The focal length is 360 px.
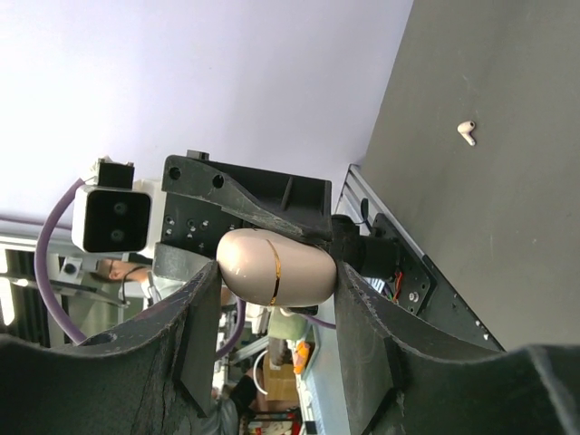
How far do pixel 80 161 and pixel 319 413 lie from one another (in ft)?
2.388

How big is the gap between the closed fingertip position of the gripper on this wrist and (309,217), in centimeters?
3.6

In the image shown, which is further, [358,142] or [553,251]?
[358,142]

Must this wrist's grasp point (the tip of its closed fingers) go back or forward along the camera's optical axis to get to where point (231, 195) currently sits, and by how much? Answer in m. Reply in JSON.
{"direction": "forward", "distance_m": 0.033}

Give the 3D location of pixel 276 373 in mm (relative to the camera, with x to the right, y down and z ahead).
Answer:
(-93, 1099, 2536)

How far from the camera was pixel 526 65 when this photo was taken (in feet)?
1.146

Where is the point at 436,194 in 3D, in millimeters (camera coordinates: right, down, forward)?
(195, -35, 472)

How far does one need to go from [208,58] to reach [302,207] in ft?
1.834

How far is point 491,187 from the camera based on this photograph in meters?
0.376

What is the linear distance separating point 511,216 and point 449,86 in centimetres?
21.4

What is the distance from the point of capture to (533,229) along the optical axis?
1.048ft

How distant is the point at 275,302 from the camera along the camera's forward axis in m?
0.134

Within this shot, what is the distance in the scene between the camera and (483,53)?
413 mm

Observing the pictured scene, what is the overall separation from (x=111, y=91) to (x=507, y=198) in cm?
66.4

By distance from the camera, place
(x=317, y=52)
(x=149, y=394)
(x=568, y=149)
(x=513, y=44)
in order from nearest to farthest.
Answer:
(x=149, y=394), (x=568, y=149), (x=513, y=44), (x=317, y=52)

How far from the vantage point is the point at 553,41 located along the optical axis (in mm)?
324

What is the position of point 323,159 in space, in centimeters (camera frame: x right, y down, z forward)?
(7.2, -13.1, 77.2)

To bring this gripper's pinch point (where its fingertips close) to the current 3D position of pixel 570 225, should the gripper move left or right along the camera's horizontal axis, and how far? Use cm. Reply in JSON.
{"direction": "right", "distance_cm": 23.3}

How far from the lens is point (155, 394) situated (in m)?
0.063

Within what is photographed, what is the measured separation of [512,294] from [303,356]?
59.5 cm

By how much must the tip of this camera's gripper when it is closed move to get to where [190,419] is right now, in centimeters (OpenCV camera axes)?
(-2.1, 2.9, -6.2)

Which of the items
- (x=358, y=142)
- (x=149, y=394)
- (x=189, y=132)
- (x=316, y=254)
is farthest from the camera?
(x=358, y=142)

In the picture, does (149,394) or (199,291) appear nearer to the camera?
(149,394)

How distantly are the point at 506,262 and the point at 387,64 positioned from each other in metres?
0.486

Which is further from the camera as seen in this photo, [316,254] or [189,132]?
[189,132]

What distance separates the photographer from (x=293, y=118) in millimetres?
720

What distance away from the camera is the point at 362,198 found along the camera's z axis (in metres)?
0.704
